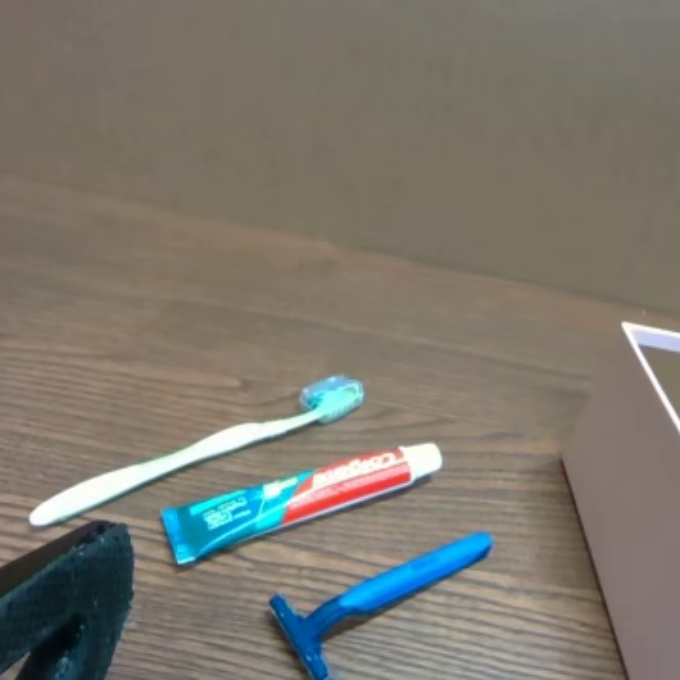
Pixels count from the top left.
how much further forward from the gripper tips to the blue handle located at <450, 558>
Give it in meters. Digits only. 0.148
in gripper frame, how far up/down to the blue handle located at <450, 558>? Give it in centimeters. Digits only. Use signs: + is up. -15.1
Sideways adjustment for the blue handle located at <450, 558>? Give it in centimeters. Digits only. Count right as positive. 1.4
